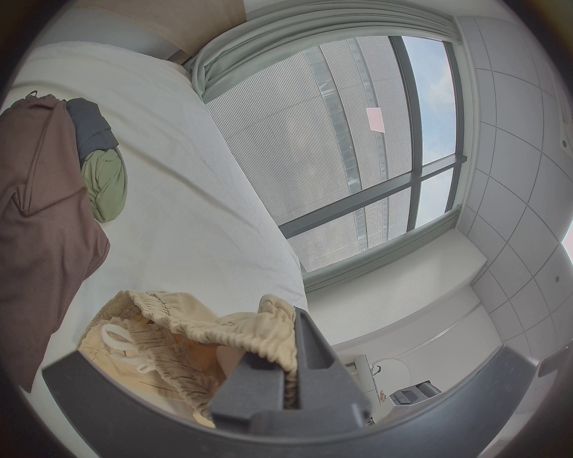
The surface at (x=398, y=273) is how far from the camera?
177.9 centimeters
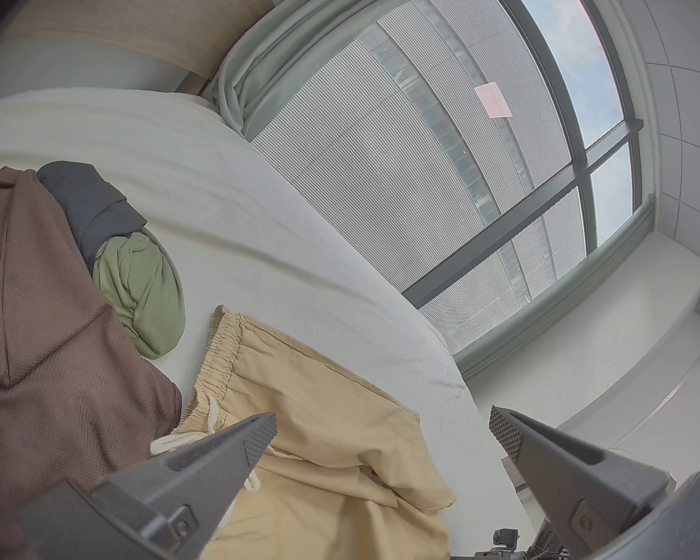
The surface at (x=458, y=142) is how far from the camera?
105.2 centimeters
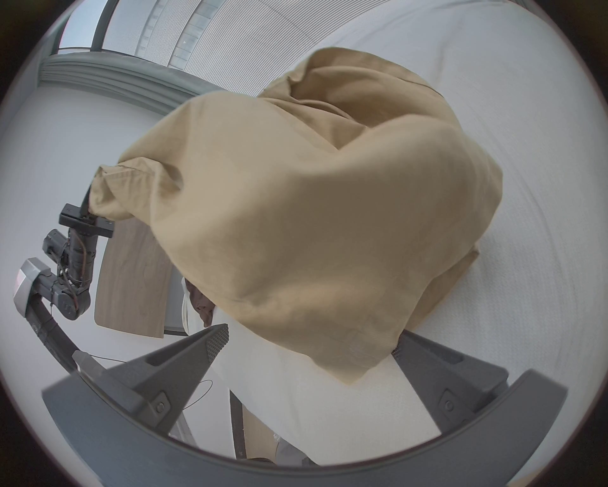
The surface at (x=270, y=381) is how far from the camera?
17.0 centimeters
